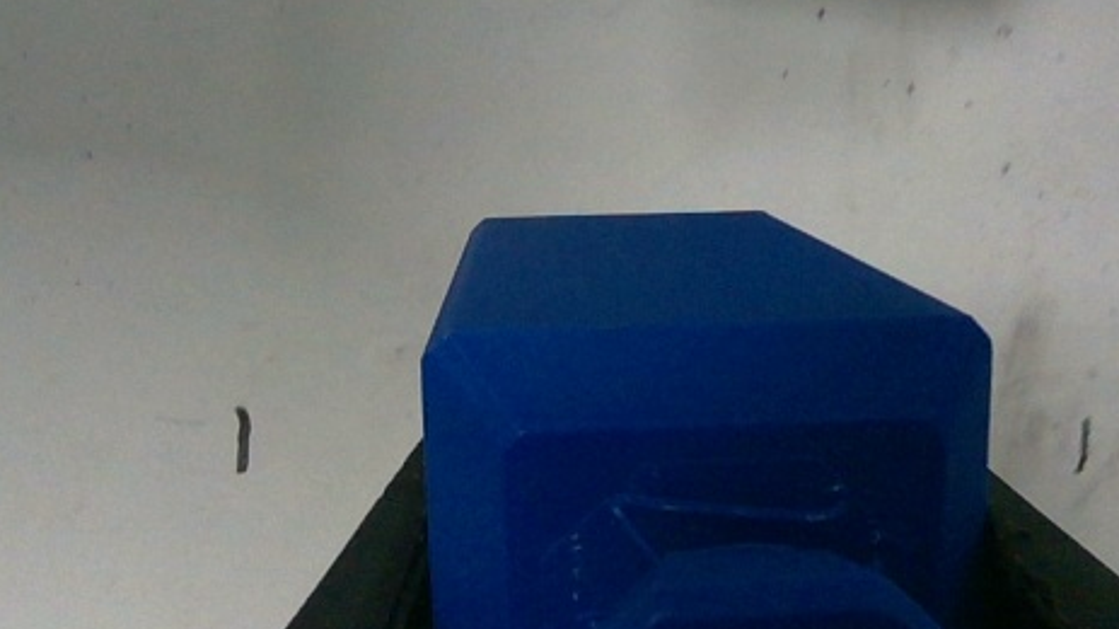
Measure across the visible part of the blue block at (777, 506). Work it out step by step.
Actual size ~ 4.4 cm
Edge pixels: (428, 506), (984, 506)
Apparent size = 984 - 428 = 556 px
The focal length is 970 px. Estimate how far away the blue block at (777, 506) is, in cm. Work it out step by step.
Depth = focal length * actual size / apparent size = 970 * 4.4 / 556 = 7.7 cm
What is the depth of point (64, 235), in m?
0.211
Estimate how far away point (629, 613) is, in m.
0.065
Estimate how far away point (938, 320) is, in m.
0.077
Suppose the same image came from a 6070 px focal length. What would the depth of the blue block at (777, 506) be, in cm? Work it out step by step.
Depth = focal length * actual size / apparent size = 6070 * 4.4 / 556 = 48.0 cm
